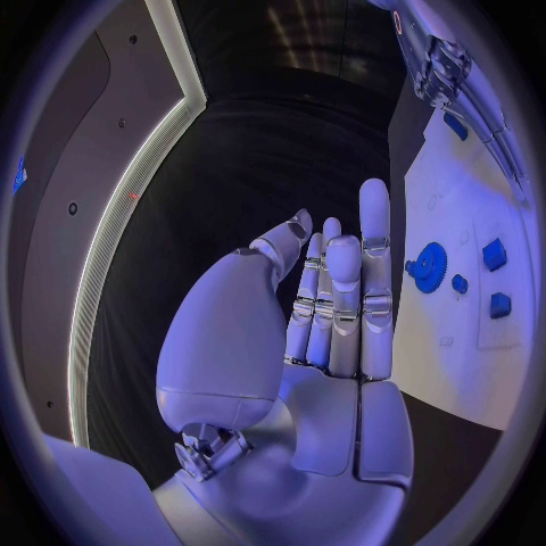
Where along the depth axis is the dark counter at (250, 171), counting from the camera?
~866 mm.
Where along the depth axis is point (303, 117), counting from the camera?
~968 mm.
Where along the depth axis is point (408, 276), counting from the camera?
~216 mm.
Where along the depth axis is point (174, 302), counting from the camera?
~719 mm.
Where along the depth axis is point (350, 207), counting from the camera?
~714 mm.
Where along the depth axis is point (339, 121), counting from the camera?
~918 mm.
